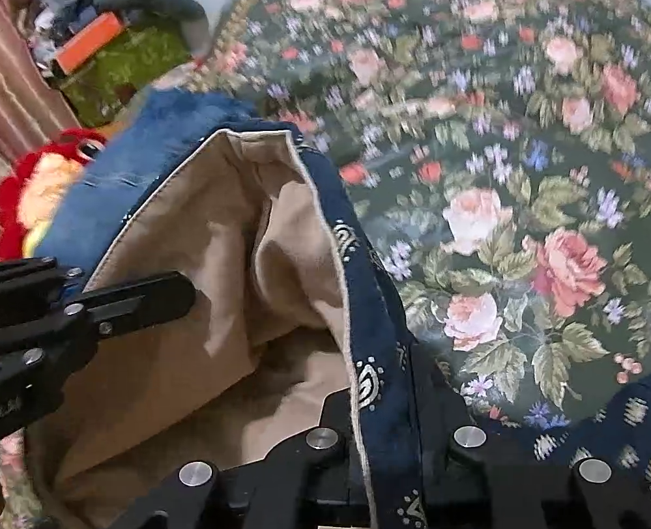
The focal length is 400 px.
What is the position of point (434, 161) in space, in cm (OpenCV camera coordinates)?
(7.7, -7.4, 27.3)

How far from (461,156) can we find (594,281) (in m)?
0.129

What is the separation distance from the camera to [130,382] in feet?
0.494

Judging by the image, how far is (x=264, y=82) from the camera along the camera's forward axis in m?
0.485

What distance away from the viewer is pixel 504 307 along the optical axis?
0.685ft

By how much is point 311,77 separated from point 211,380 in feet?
1.382

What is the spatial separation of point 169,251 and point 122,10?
1549 mm

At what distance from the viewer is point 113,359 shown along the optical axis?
0.144 meters

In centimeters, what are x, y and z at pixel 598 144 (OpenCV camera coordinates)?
(25.2, -11.4, 30.0)

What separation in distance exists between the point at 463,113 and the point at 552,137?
0.075m

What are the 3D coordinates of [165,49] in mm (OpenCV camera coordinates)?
(-710, -892, 1427)

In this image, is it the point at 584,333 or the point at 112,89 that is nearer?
the point at 584,333

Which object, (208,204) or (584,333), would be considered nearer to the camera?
(208,204)

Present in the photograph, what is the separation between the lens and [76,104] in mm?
1410

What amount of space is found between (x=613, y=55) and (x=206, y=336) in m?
0.463

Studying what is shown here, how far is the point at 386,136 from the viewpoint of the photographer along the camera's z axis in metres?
0.317

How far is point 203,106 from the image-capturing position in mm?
382

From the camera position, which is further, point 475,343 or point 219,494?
point 475,343

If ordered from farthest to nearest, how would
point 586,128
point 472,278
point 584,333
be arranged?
point 586,128 → point 472,278 → point 584,333

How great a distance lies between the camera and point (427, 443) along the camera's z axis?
0.077 m

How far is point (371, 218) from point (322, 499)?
218 millimetres

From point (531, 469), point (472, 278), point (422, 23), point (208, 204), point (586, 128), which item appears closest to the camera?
point (531, 469)

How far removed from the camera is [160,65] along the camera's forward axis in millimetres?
1428
